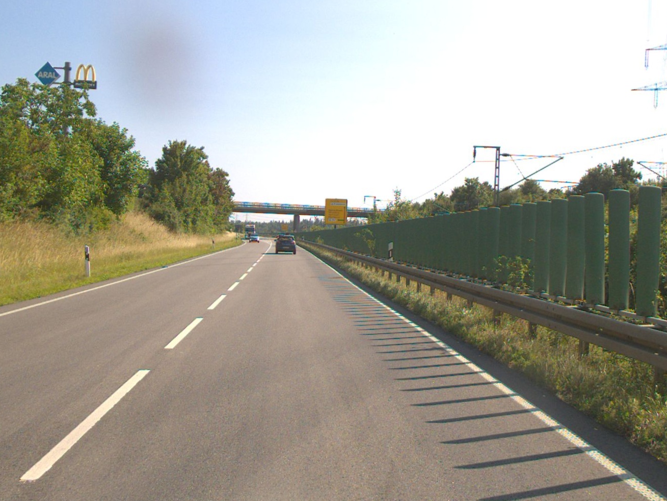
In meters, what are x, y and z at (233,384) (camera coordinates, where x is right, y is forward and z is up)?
(-1.06, 8.65, -1.34)

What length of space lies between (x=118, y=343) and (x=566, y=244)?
6359mm

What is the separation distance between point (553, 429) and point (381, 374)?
2.89 meters

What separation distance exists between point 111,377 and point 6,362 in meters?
1.82

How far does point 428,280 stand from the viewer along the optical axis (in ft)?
60.4

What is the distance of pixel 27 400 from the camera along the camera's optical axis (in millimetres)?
7688

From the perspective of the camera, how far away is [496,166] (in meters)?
50.2

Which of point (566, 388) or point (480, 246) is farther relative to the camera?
point (480, 246)

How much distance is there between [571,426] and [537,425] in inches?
11.2

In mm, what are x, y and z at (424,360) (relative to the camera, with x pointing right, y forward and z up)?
(1129, 10341, -1309)

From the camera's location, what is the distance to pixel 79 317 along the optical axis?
15.7 metres

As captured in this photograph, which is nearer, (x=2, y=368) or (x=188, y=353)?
(x=2, y=368)

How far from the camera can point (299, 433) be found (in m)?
6.65

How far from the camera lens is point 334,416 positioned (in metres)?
7.08

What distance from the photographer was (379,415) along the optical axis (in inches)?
283

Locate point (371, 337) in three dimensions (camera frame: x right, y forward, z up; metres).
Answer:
(0.57, 12.74, -1.28)

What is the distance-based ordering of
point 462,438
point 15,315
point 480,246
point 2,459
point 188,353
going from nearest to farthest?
point 2,459 < point 462,438 < point 188,353 < point 480,246 < point 15,315

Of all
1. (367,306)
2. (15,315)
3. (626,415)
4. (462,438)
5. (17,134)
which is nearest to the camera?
(462,438)

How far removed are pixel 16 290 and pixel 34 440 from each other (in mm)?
16203

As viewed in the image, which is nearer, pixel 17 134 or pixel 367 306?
pixel 367 306

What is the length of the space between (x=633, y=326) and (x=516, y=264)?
3.76 meters

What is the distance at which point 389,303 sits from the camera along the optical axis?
63.3 ft

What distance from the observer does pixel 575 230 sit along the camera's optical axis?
10.0 metres
